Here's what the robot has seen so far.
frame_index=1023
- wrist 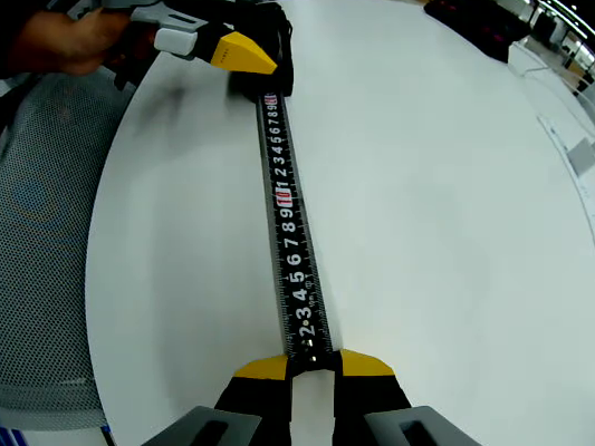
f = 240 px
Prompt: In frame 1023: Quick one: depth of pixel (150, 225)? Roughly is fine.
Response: 162 millimetres

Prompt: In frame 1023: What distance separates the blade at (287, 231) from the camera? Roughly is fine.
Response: 129 millimetres

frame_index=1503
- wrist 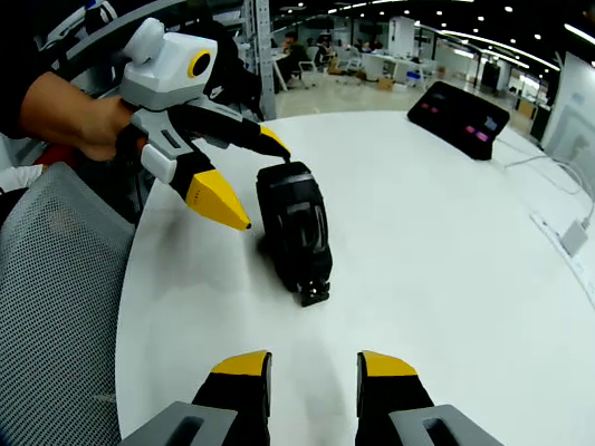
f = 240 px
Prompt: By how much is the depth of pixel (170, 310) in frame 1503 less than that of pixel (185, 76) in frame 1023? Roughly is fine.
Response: 46 millimetres

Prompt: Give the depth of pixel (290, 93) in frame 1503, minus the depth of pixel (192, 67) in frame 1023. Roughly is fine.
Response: 3070 millimetres

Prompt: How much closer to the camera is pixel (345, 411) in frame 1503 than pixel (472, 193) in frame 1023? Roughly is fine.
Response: 26 millimetres

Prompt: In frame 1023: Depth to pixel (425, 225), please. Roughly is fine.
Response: 142 millimetres

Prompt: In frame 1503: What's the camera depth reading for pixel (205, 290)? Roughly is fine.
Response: 203 millimetres

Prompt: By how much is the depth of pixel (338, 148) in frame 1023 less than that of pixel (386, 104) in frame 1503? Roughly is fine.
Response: 2516 millimetres

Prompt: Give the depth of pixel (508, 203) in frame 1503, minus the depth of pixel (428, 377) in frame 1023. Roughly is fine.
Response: 153 millimetres

